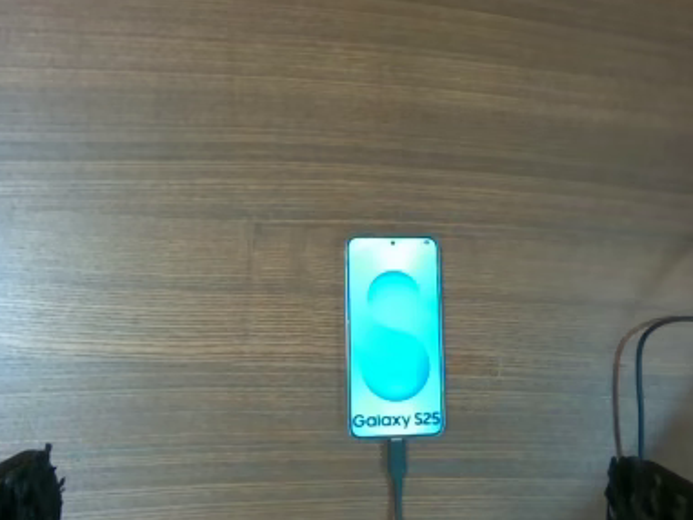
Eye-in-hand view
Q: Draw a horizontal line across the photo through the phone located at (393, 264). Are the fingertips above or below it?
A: The fingertips appear below the phone located at (393, 264) in the photo.
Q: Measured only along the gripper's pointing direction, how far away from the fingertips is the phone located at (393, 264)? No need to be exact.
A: 33 cm more.
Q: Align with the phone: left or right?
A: Right, judging by the image.
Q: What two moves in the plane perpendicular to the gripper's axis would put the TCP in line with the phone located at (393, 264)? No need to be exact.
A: Move the gripper 4 cm right and 11 cm down.
